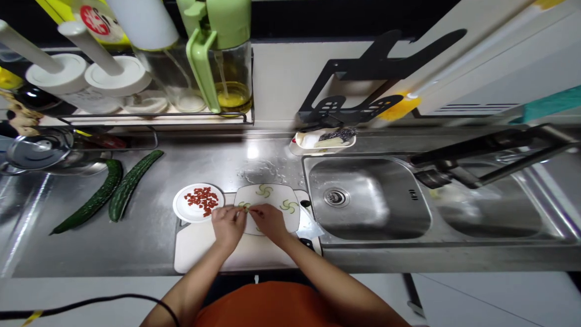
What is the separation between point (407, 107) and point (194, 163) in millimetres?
587

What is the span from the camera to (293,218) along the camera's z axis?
45.3cm

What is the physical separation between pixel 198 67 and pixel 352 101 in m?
0.389

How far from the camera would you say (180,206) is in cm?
38.8

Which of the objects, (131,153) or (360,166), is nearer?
(131,153)

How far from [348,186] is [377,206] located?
144 millimetres

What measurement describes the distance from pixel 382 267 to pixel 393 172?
1.381 ft

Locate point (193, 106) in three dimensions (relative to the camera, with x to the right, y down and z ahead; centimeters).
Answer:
(-17.3, -13.8, 25.2)

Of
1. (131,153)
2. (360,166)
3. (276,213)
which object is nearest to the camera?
(276,213)

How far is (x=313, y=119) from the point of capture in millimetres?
417

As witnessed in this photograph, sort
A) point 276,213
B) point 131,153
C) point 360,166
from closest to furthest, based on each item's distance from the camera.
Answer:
point 276,213, point 131,153, point 360,166

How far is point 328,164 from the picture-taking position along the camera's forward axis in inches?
29.77

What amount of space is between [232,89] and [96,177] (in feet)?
1.944

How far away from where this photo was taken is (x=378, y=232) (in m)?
0.712

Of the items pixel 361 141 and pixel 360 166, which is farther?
pixel 360 166

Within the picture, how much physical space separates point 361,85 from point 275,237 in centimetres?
46.8

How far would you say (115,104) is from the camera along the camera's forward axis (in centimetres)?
19.3

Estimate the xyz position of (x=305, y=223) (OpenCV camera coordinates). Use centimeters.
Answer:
(4.0, 22.7, 47.8)

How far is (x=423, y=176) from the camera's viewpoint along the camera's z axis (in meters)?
0.463

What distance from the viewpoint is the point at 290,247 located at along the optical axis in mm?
334

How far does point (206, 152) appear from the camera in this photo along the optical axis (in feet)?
1.625

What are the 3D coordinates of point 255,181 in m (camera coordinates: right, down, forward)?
(-0.110, 0.077, 0.494)

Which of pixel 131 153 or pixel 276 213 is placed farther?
pixel 131 153
